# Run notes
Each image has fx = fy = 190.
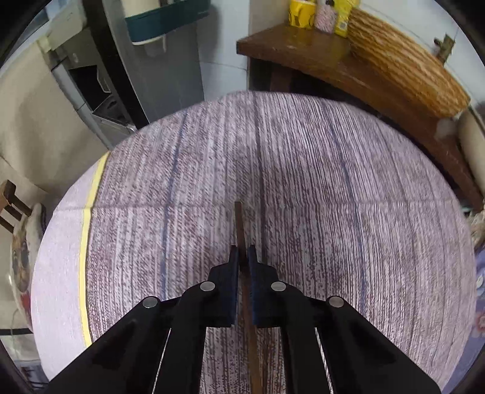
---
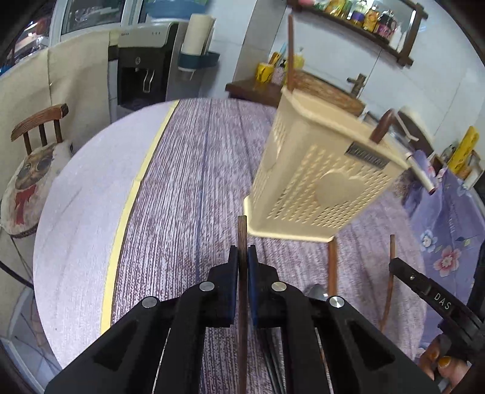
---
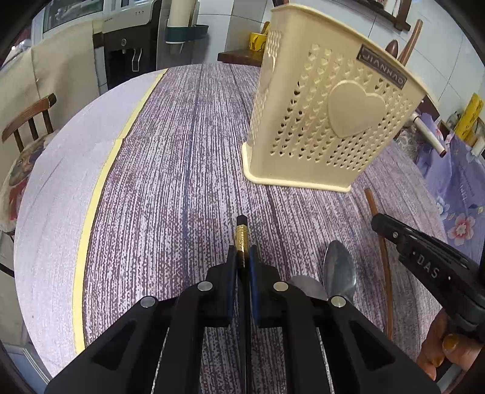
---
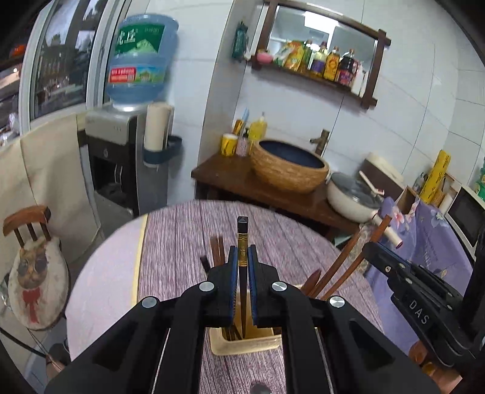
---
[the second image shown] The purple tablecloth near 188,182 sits 25 cm from the camera.
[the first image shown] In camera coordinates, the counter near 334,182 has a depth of 16 cm.
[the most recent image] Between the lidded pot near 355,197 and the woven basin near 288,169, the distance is 30 cm.
